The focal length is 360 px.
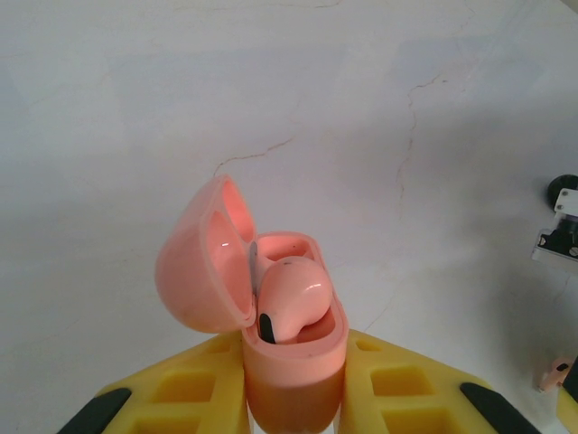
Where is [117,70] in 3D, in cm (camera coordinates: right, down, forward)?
(-15.7, -13.4, 32.2)

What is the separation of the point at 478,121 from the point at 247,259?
39.5 centimetres

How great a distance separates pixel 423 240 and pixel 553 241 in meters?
0.087

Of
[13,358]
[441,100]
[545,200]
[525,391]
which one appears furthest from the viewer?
[441,100]

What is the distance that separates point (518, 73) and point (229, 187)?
20.59 inches

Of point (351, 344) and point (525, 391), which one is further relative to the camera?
point (525, 391)

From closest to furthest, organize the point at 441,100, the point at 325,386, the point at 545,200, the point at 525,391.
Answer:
the point at 325,386 → the point at 525,391 → the point at 545,200 → the point at 441,100

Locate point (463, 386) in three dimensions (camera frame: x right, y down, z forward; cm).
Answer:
(3.1, 3.0, 6.2)

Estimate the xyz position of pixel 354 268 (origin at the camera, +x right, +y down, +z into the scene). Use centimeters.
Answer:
(4.8, 3.8, 26.1)

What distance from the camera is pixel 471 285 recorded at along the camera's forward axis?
0.899 ft

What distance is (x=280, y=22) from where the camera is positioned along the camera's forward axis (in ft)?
1.369

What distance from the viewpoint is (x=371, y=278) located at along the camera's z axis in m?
0.260

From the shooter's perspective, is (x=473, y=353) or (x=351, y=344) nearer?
(x=351, y=344)

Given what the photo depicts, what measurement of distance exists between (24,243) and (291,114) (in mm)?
233

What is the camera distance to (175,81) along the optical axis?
32.8 cm

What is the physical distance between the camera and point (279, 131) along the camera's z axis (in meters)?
0.321

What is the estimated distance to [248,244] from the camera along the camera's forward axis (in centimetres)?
9.1

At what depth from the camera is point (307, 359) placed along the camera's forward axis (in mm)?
62

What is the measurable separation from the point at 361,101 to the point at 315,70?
0.062 meters

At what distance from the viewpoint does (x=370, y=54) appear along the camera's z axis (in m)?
0.418

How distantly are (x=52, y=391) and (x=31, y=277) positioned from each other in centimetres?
7.0

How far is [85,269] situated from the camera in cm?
22.2

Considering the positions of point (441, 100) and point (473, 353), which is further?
point (441, 100)
